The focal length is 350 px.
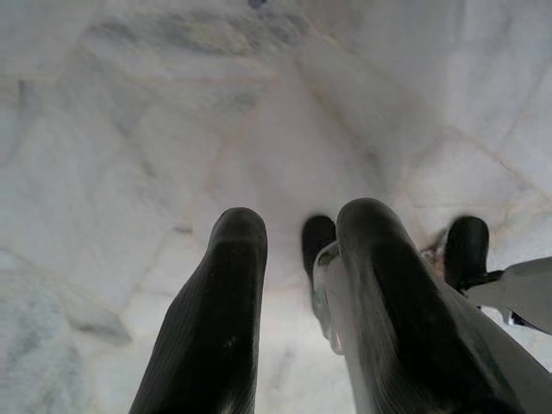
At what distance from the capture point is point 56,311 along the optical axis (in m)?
0.647

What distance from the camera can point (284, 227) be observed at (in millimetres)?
637

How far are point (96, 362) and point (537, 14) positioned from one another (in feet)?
3.399

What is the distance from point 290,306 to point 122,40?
22.62 inches

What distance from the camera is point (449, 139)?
63.4 cm

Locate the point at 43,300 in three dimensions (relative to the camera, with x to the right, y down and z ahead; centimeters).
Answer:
(-44.0, 17.4, 64.7)

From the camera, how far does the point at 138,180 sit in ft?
2.080

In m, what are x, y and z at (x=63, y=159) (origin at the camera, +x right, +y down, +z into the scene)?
(-0.395, -0.087, 0.634)

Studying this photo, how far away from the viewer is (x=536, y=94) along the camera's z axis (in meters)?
0.633

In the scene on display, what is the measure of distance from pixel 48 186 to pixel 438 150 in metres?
0.718

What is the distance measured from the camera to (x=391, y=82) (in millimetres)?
626

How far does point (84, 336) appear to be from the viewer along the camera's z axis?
0.650 m

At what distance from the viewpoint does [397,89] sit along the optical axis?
2.057 ft

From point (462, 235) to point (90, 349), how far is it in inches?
28.18

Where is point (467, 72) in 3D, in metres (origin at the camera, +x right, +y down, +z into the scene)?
(0.342, -0.246, 0.628)

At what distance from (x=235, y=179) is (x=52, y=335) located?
17.84 inches

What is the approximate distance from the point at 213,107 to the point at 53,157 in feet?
1.016

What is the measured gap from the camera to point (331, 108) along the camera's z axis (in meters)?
0.627
